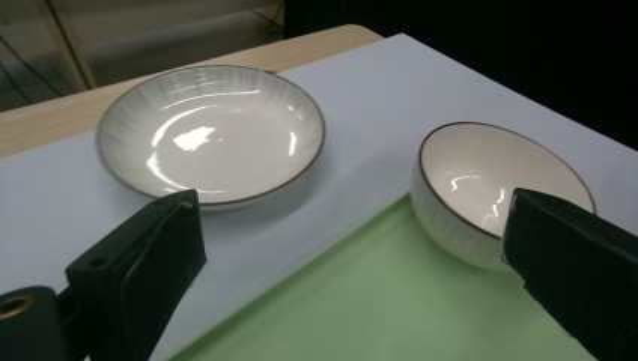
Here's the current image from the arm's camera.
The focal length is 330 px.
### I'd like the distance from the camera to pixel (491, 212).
Roughly 262 mm.

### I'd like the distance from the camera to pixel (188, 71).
Roughly 319 mm.

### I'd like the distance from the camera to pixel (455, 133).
Roughly 250 mm.

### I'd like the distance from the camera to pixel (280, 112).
Roughly 320 mm.

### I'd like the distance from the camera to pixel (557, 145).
Roughly 359 mm.

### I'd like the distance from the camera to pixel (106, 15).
Roughly 1156 mm.

